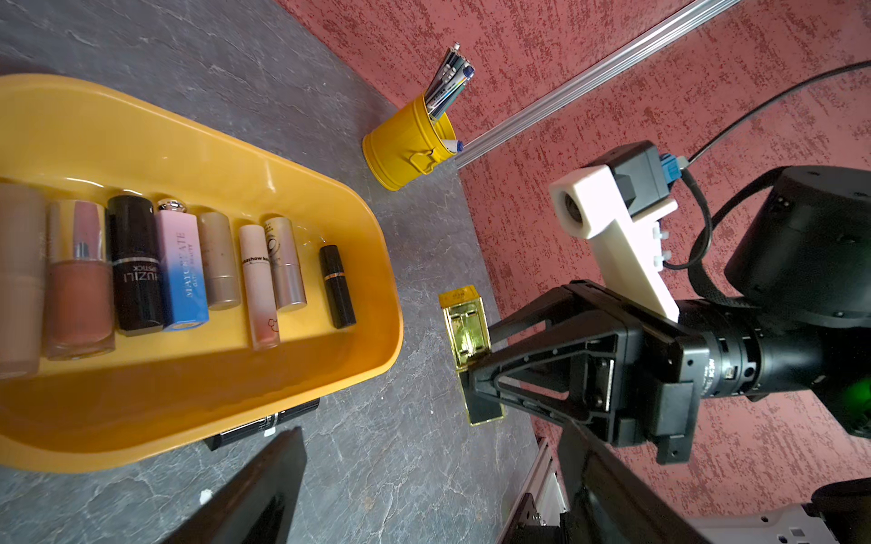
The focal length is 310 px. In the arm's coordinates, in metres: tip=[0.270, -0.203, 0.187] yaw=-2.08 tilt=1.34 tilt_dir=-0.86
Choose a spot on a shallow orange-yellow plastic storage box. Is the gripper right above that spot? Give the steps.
Shallow orange-yellow plastic storage box: pixel (104, 410)
Going straight down, the gripper lands at: (170, 485)
Gap right in the picture ≈ -0.046 m
Gap up in the picture ≈ 0.026 m
Picture right, in the arm's axes = (cos(yaw), sin(yaw)) = (cos(-2.08), sin(-2.08)) = (-0.487, -0.873)
Picture up, in the arm's axes = (-sin(yaw), cos(yaw)) = (0.873, -0.487)
Move = gap right × picture right + gap up × picture up = -0.046 × (-0.487, -0.873) + 0.026 × (0.873, -0.487) = (0.045, 0.027) m
New position = tip + move = (0.270, -0.203) + (0.045, 0.027) = (0.315, -0.176) m
Length of the move = √(0.045² + 0.027²) = 0.052 m
Lined up (within 0.02 m)? 0.052 ≥ 0.02, so no
